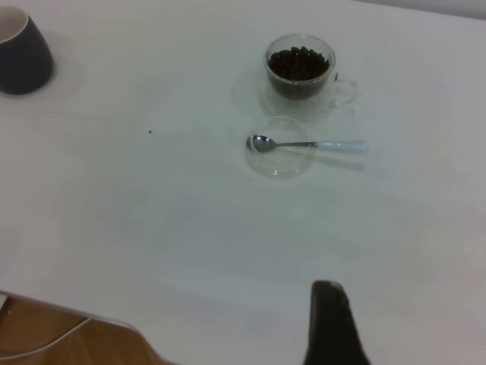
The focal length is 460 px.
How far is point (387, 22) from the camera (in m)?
0.676
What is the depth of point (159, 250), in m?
0.502
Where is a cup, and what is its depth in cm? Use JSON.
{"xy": [26, 57], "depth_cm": 57.9}
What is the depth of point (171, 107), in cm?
60.2
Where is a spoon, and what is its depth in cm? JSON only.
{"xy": [263, 144], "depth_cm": 57.2}
